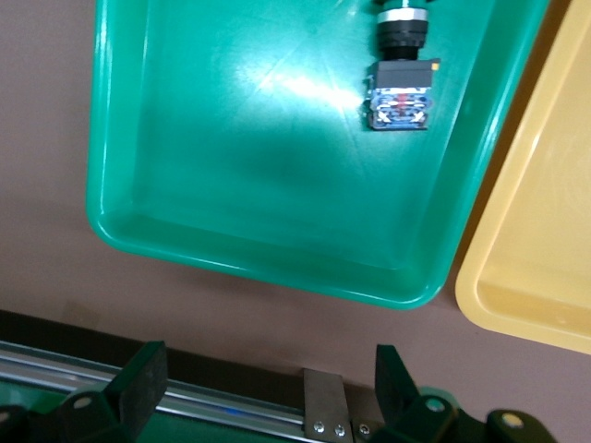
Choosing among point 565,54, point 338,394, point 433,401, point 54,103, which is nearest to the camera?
point 433,401

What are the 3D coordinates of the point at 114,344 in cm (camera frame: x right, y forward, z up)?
(-15.4, 29.6, -10.2)

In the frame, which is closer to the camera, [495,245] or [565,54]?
[565,54]

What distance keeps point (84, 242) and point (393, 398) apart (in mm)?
253

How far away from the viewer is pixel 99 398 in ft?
0.355

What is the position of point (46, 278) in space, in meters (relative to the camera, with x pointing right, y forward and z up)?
(-0.200, 0.282, -0.044)

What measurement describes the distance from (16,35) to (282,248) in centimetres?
22.6

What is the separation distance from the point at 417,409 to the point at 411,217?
173 mm

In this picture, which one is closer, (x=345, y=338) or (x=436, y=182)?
(x=436, y=182)

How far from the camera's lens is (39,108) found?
24.6cm

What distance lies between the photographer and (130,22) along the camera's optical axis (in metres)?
0.218

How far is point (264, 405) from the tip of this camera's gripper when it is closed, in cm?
11.4

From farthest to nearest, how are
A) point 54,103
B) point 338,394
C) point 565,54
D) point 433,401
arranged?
point 338,394 > point 54,103 > point 565,54 > point 433,401

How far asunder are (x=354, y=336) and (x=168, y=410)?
145mm

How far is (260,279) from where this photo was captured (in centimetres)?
25.0

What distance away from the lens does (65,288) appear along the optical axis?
284 millimetres

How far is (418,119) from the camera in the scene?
21.6 centimetres

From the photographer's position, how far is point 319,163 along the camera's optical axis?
251 millimetres

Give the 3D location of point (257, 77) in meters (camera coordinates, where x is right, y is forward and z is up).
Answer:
(-0.027, 0.236, 0.097)

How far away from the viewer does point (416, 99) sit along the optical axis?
0.212 m

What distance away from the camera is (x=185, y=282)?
0.918 feet

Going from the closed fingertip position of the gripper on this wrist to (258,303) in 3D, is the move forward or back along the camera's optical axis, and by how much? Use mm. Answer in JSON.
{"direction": "forward", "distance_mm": 119}

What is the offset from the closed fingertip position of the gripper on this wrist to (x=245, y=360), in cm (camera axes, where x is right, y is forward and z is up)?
(-3.3, 13.4, -5.5)

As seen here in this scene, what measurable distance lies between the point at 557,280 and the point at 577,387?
10.3 cm

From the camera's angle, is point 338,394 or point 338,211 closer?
point 338,211

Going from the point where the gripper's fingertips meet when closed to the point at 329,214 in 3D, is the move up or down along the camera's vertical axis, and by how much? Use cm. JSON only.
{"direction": "up", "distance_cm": 6.6}

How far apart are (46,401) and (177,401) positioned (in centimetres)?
8.1
